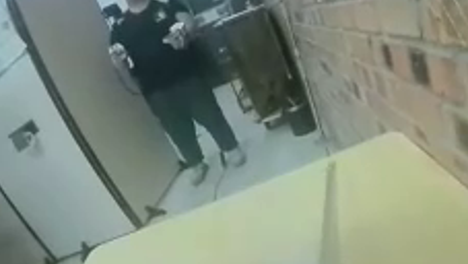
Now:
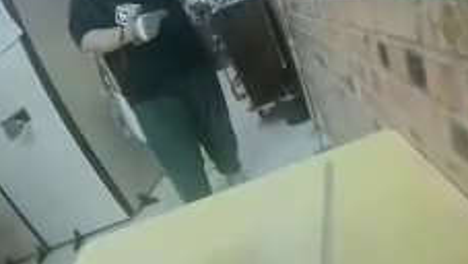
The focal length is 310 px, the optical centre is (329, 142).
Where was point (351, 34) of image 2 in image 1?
[354, 37]
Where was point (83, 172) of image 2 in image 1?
[90, 183]
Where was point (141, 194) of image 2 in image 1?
[148, 206]
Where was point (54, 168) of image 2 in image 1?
[61, 179]
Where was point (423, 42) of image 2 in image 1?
[425, 38]
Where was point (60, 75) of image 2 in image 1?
[68, 87]
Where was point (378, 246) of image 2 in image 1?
[384, 244]
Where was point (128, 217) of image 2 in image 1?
[136, 228]
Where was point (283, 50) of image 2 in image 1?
[288, 61]
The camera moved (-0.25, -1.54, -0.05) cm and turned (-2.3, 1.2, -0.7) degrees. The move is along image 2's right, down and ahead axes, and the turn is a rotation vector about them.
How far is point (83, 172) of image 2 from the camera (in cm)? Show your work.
In image 1: (90, 183)
Lens distortion: too large to triangulate
Depth ≈ 178.2 cm
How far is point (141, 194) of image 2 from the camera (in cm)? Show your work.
In image 1: (148, 206)
Lens distortion: too large to triangulate
Depth ≈ 216.1 cm
